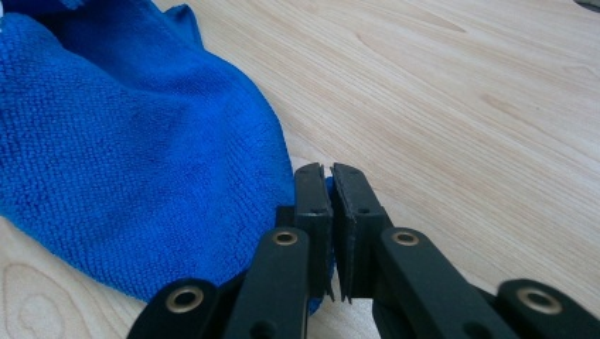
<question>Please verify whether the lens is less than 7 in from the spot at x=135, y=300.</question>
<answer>yes</answer>
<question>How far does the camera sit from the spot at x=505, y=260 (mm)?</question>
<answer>roughly 130 mm</answer>
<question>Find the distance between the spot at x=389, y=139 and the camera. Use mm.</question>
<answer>roughly 166 mm</answer>
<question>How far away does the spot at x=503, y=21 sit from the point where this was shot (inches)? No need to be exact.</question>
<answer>roughly 9 in</answer>
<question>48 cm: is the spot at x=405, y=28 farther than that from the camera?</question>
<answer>no</answer>
